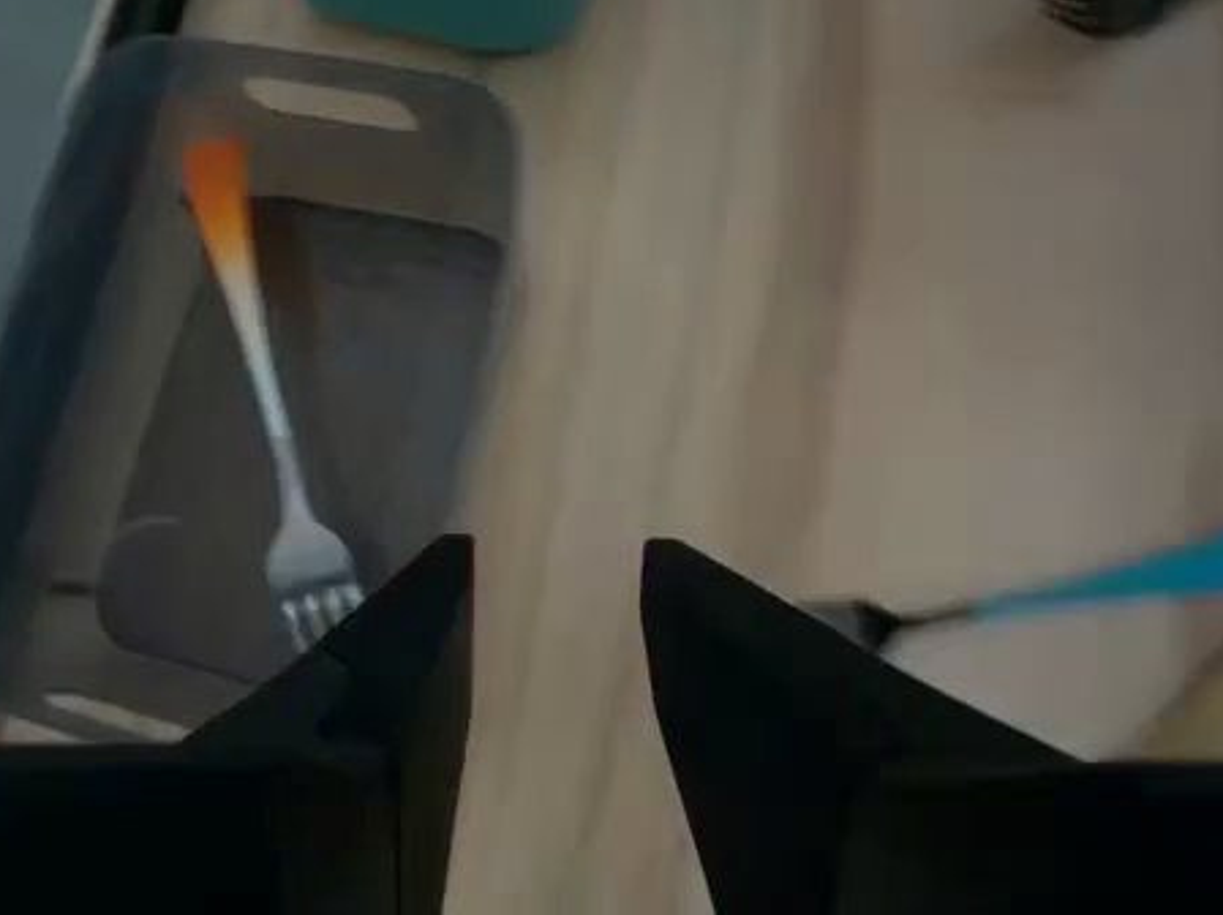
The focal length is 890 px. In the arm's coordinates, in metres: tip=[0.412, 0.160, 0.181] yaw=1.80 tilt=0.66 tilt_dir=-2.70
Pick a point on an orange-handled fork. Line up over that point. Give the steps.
Orange-handled fork: pixel (309, 565)
Spot straight below the gripper: (621, 658)
Offset right in the picture ≈ -0.091 m
Offset up in the picture ≈ 0.026 m
Picture right, in the arm's axes = (cos(yaw), sin(yaw)) = (cos(1.80), sin(1.80)) = (-0.227, 0.974)
Picture up, in the arm's axes = (-sin(yaw), cos(yaw)) = (-0.974, -0.227)
Move = offset right × picture right + offset up × picture up = -0.091 × (-0.227, 0.974) + 0.026 × (-0.974, -0.227) = (-0.005, -0.095) m
New position = tip + move = (0.412, 0.160) + (-0.005, -0.095) = (0.407, 0.065) m
Length of the move = √((-0.005)² + (-0.095)²) = 0.095 m
Already lined up (within 0.02 m)? 0.095 ≥ 0.02, so no
